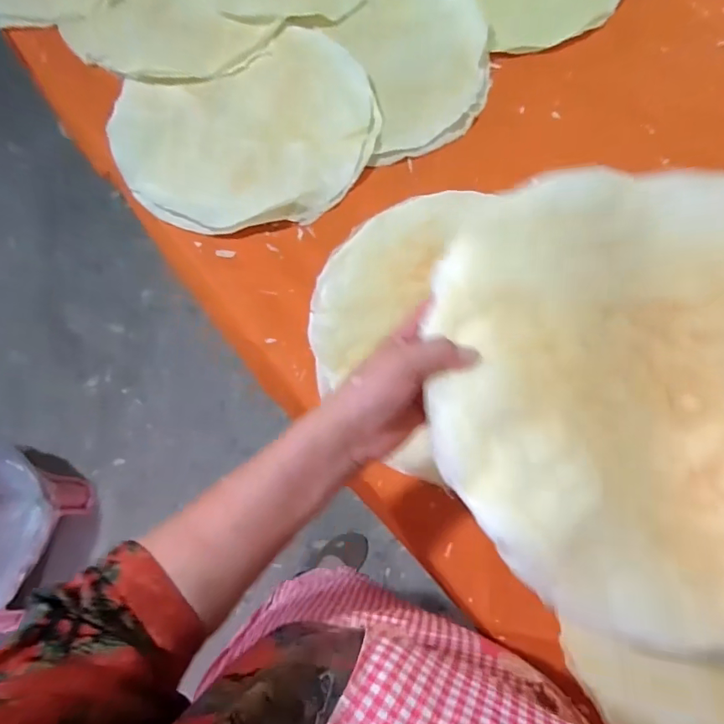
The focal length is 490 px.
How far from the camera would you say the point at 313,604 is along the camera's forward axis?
0.544 m

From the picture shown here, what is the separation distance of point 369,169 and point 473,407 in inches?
17.91

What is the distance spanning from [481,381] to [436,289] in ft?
0.262

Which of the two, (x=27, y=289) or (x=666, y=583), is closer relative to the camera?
(x=666, y=583)

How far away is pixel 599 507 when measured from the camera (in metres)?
0.329

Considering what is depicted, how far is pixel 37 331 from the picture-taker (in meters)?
1.491

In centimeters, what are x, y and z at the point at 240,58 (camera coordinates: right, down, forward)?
(-18.4, -45.8, 73.1)

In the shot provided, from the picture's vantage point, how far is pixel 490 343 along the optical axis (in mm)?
355

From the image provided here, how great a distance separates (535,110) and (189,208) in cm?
52.8

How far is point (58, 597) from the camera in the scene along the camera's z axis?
0.298m

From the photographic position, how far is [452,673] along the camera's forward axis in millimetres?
290

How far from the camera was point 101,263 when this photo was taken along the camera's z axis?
4.999 ft

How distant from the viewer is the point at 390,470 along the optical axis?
546mm

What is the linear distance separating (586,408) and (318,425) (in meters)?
0.200

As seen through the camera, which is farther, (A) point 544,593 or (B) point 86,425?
(B) point 86,425

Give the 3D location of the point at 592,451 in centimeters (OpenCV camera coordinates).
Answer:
(16.6, 6.4, 34.8)

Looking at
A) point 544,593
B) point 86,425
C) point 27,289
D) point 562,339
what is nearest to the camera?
point 544,593

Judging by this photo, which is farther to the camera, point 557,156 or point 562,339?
point 557,156

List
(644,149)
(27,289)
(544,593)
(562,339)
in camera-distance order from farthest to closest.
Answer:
(27,289) > (644,149) > (562,339) > (544,593)

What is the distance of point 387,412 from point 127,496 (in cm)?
119.9

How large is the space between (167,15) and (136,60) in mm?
107

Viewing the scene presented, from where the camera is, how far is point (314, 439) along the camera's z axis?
34.7 cm

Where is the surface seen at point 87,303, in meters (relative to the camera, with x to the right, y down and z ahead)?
(-0.849, -0.180, 1.501)
